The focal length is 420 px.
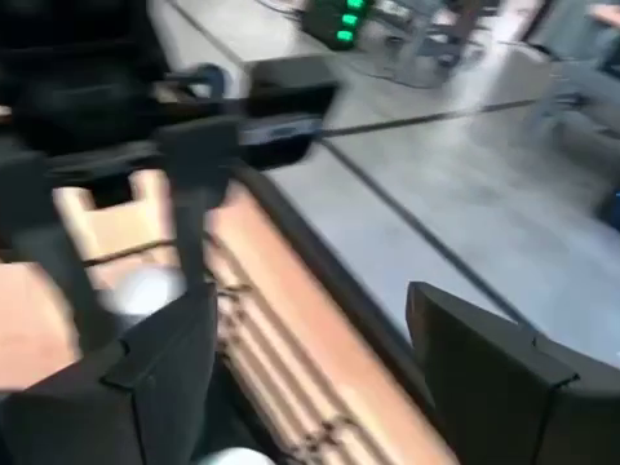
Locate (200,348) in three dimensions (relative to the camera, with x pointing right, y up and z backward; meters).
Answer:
(-0.023, -0.024, -0.085)

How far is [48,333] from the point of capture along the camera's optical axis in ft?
0.82

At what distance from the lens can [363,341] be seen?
310mm

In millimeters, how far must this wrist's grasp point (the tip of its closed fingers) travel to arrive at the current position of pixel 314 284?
228

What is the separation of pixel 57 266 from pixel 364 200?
184.4cm

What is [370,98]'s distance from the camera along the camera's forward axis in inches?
109.37

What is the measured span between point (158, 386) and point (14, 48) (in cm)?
11.2

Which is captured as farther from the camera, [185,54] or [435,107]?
[435,107]

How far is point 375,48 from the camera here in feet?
11.61

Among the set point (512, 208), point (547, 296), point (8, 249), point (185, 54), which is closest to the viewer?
point (8, 249)

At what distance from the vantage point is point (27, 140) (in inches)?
4.88

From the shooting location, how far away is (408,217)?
6.296 ft

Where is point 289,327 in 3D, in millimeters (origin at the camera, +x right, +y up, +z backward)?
(-15, -68, -301)

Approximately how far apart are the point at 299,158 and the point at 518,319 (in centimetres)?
167.1

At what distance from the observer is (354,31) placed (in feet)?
10.60

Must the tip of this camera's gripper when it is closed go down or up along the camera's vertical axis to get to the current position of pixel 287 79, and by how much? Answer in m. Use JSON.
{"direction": "up", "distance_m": 0.073}

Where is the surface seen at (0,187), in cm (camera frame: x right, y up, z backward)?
(-8.6, 1.2, -10.9)

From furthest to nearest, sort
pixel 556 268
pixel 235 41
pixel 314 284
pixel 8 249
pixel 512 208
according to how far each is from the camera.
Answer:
pixel 235 41, pixel 512 208, pixel 556 268, pixel 314 284, pixel 8 249

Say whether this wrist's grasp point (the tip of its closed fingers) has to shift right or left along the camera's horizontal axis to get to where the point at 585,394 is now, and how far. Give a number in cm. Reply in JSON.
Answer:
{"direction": "right", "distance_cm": 3.5}

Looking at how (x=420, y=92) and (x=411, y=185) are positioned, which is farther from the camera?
(x=420, y=92)

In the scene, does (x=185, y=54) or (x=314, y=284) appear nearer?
(x=314, y=284)

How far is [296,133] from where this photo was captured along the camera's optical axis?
0.594ft

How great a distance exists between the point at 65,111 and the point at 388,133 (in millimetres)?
2461

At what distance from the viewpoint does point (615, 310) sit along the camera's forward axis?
182.4 cm

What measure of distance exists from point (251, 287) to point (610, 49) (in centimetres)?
296.2

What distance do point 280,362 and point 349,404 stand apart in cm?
5.1

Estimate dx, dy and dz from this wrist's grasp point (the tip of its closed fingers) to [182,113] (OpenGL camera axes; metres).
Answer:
(-0.047, 0.060, -0.034)
